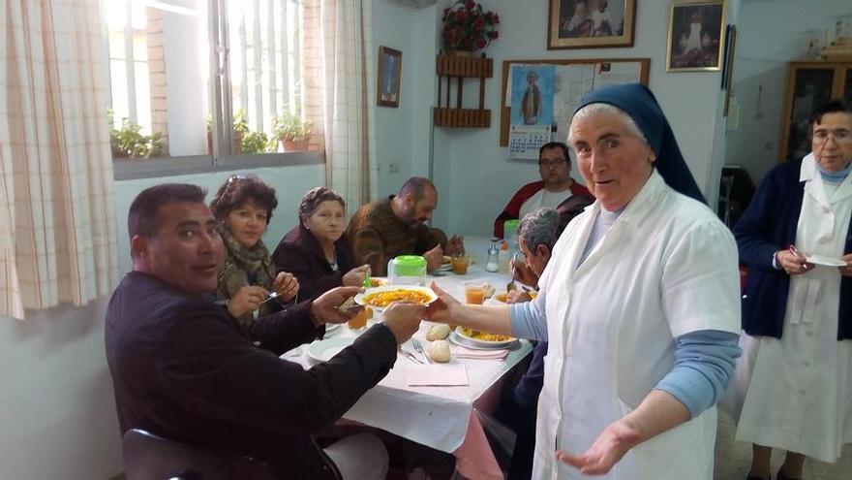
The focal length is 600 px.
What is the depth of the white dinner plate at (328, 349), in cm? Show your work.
Edge pixels: (306, 350), (355, 338)
True size ≈ 16.0 cm
Size in the image = sqrt((355 - 306)^2 + (350 - 338)^2) = 50 px
Depth = focal length * true size / size in the image = 600 * 16.0 / 50 = 192.0 cm
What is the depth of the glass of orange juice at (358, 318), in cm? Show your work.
Edge pixels: (350, 329), (371, 310)
True size ≈ 10.2 cm
Size in the image = sqrt((371 - 350)^2 + (329 - 310)^2) = 28 px
Depth = focal length * true size / size in the image = 600 * 10.2 / 28 = 218.6 cm
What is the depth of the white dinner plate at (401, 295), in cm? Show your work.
Edge pixels: (356, 302), (434, 292)
True size ≈ 25.4 cm
Size in the image = sqrt((434 - 356)^2 + (302 - 292)^2) = 79 px
Depth = focal length * true size / size in the image = 600 * 25.4 / 79 = 192.9 cm
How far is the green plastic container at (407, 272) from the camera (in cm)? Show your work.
Edge pixels: (387, 270), (427, 270)
True size ≈ 17.6 cm
Size in the image = 427 - 387 = 40 px
Depth = focal length * true size / size in the image = 600 * 17.6 / 40 = 264.0 cm
